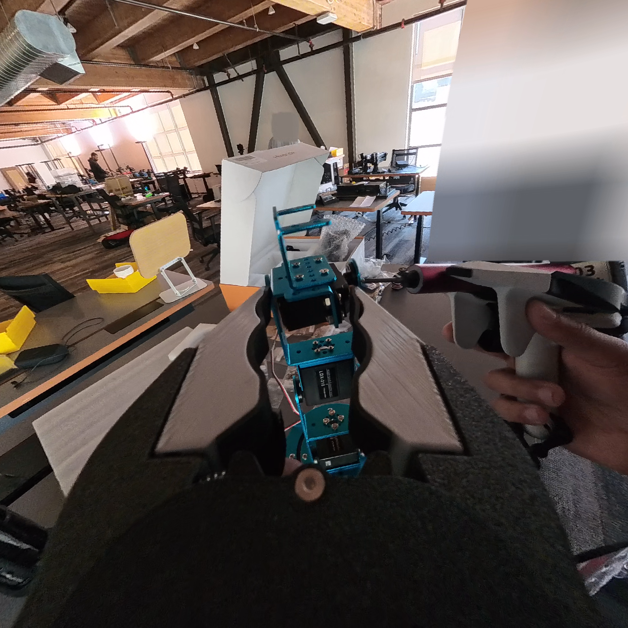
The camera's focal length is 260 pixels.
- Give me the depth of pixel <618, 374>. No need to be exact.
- 7 inches
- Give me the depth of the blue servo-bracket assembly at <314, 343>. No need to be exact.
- 8 inches
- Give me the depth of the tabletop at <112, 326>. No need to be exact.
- 49 inches
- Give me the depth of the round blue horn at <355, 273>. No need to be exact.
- 6 inches
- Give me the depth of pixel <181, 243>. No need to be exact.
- 55 inches
